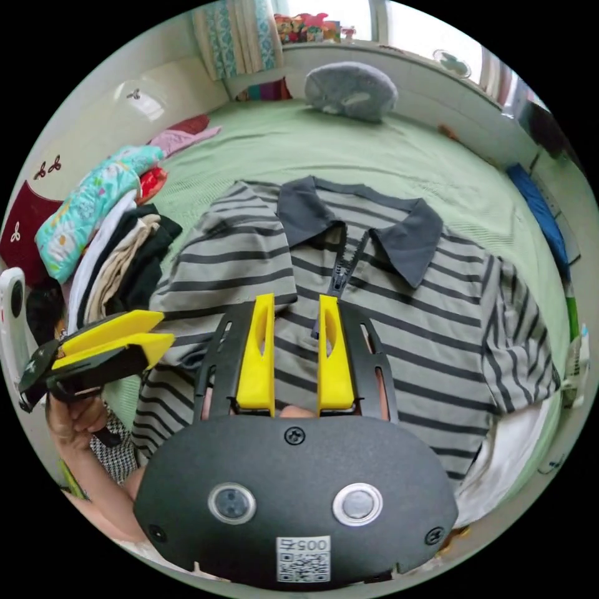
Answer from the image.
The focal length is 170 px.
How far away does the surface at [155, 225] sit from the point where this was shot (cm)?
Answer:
I'd say 25.2 centimeters.
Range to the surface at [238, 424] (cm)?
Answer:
Looks like 4.5 centimeters.
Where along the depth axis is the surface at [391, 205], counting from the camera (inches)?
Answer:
The camera is 10.0 inches from the surface at [391, 205].
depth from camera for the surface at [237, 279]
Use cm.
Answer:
Depth: 20.8 centimeters.
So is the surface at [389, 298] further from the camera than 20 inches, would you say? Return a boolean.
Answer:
False
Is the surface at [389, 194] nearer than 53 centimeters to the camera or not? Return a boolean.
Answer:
True
